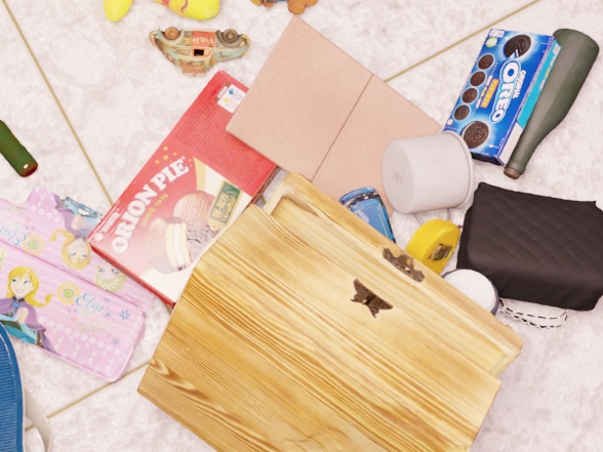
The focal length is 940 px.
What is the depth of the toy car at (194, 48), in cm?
103.9
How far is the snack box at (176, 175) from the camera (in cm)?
99.9
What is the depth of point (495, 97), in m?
1.011
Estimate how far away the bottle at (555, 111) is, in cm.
103.4
